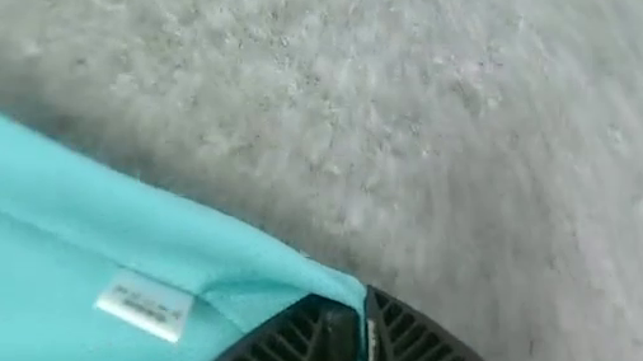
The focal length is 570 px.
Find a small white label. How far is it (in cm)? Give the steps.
Location: (141, 306)
Endpoints: (110, 285), (184, 322)
Apparent size = √((184 - 110)² + (322 - 285)²) = 83 px
Physical size ≈ 1.7 cm
Depth = focal length · physical size / apparent size = 570 · 1.7 / 83 = 11.7 cm
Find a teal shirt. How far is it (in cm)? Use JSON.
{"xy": [89, 271], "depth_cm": 11.8}
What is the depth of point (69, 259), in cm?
11.7
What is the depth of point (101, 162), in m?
0.133
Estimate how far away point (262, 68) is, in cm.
15.5
